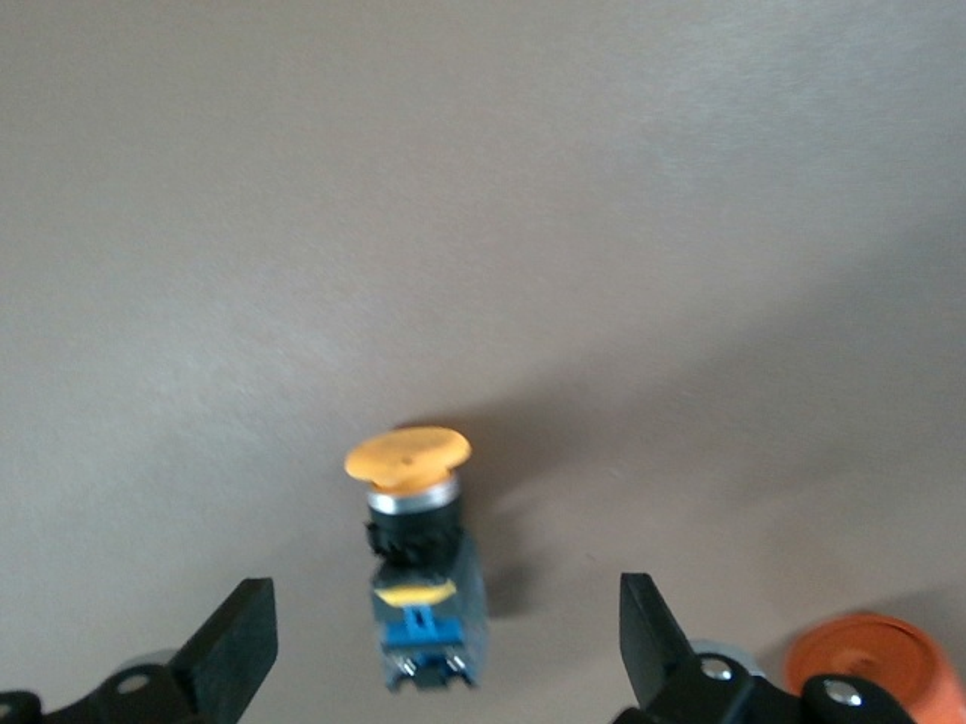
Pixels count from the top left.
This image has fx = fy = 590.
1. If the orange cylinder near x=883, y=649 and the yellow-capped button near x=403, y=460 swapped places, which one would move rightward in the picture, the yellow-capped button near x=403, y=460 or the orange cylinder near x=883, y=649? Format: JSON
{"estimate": "the yellow-capped button"}
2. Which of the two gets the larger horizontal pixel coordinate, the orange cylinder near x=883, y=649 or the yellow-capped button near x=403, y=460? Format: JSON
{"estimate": "the orange cylinder"}
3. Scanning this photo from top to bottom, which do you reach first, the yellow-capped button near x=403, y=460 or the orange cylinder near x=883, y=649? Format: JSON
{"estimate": "the yellow-capped button"}
